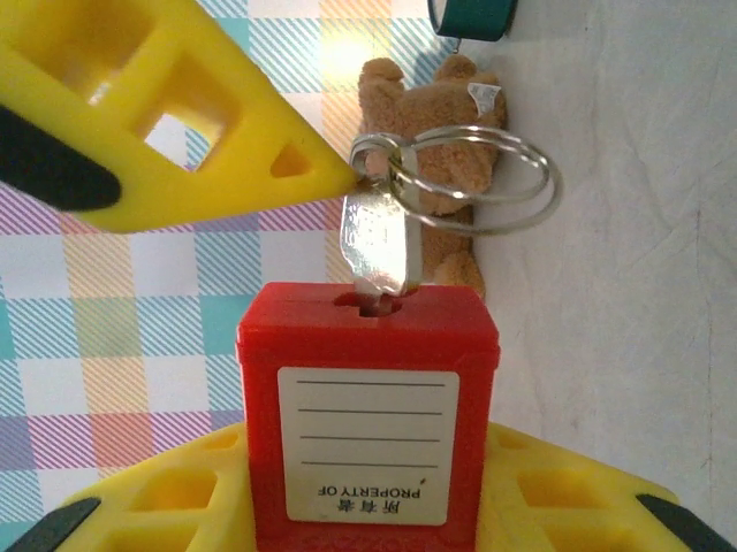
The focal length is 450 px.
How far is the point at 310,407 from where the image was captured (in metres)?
0.068

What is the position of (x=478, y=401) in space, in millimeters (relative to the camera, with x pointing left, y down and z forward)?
(-17, 18, 66)

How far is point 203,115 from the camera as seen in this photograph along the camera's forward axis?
6.7cm

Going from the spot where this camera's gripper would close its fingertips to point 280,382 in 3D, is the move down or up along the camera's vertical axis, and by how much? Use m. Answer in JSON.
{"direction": "up", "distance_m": 0.020}

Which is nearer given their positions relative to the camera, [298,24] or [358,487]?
[358,487]

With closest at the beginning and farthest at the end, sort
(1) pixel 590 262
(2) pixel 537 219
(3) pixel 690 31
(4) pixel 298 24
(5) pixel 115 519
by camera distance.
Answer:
(5) pixel 115 519, (3) pixel 690 31, (1) pixel 590 262, (2) pixel 537 219, (4) pixel 298 24

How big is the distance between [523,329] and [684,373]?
0.168m

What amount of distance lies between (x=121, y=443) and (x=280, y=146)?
0.742 m

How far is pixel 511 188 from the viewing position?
0.374 meters

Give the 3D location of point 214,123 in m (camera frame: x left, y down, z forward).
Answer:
(0.022, -0.023, 0.067)

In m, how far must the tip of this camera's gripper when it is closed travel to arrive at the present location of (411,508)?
0.021

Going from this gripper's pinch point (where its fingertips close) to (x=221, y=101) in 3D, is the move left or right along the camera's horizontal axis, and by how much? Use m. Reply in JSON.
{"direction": "left", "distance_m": 0.020}

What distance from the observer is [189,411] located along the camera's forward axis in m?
0.657

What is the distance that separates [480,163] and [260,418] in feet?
1.044

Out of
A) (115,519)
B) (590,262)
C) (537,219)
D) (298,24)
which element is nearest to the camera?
(115,519)

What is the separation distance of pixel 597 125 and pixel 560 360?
0.145 m

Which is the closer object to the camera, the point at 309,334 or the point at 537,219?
the point at 309,334

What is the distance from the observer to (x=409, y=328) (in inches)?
2.54

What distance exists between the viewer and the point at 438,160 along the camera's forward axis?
0.365m

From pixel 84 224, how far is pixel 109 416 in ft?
0.919

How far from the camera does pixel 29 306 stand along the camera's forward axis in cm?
61.6

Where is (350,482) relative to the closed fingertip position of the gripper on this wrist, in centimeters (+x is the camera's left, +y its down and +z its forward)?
(0.3, -0.2, -2.1)

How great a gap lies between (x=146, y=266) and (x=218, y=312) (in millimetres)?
113

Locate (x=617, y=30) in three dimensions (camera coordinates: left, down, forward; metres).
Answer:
(-0.129, -0.125, 0.226)

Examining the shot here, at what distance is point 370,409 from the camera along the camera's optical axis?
67 millimetres

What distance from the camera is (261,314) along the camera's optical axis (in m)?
0.069

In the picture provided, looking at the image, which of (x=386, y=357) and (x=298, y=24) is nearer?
(x=386, y=357)
